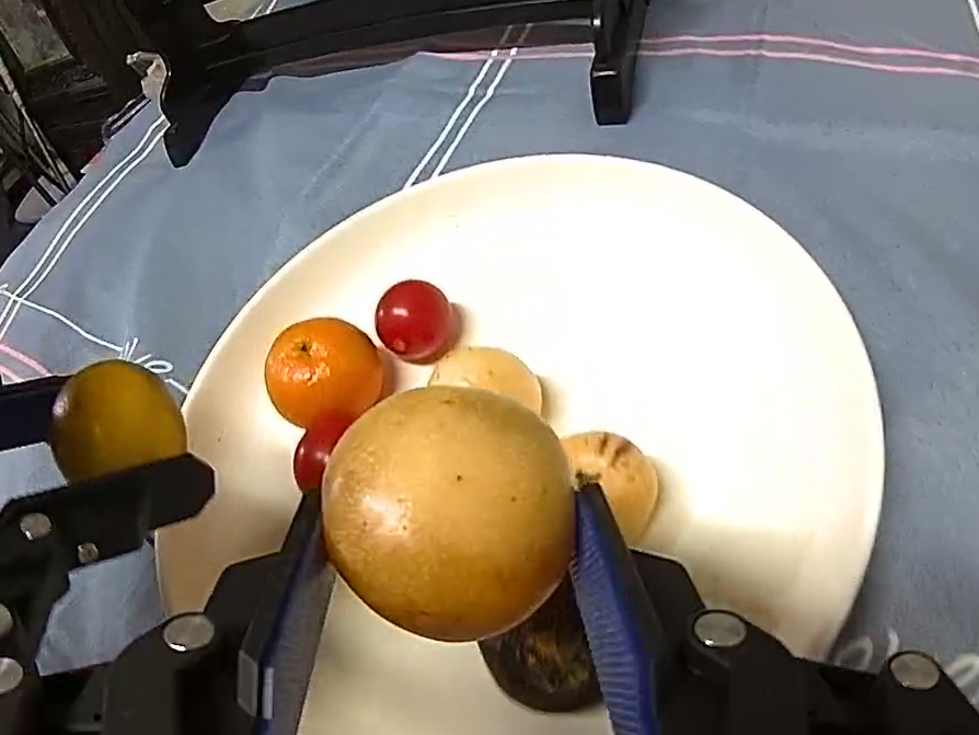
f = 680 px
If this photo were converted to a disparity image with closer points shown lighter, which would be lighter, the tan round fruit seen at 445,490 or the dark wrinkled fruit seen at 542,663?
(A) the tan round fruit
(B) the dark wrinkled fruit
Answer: A
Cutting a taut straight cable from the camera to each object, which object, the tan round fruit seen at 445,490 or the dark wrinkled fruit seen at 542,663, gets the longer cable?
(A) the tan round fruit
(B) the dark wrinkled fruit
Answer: B
